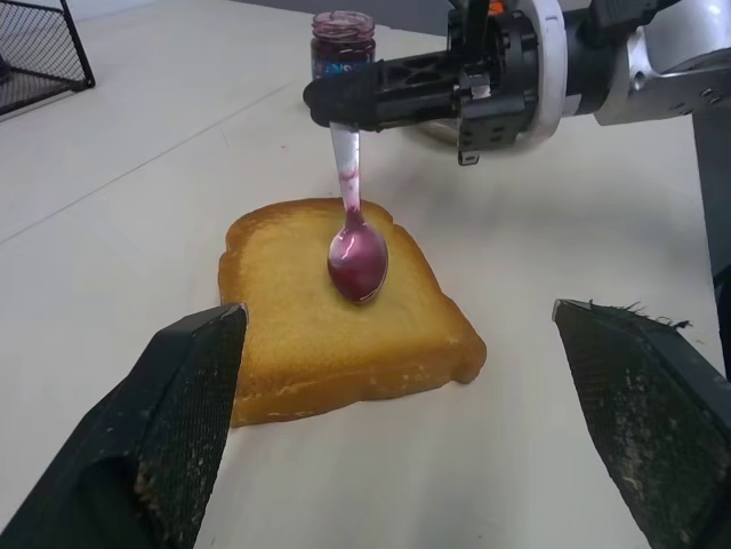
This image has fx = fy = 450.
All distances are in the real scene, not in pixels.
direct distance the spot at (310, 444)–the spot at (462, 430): 6.3 cm
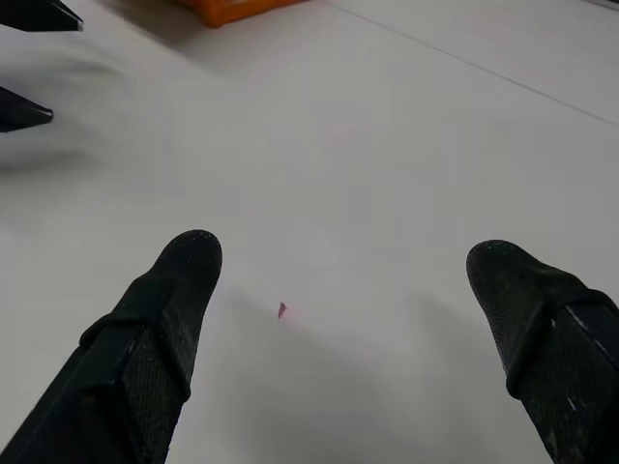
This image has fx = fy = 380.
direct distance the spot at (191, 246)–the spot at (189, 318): 2.0 cm
